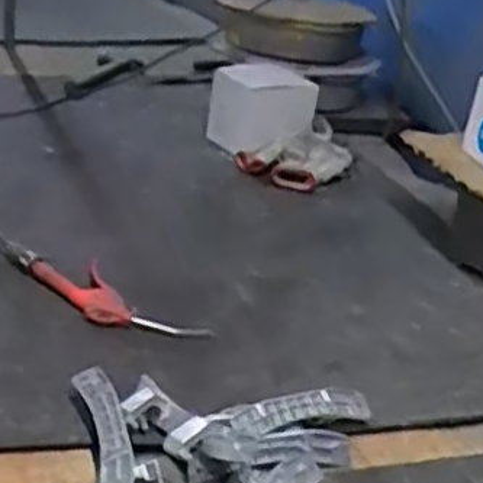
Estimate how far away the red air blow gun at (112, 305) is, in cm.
100.9
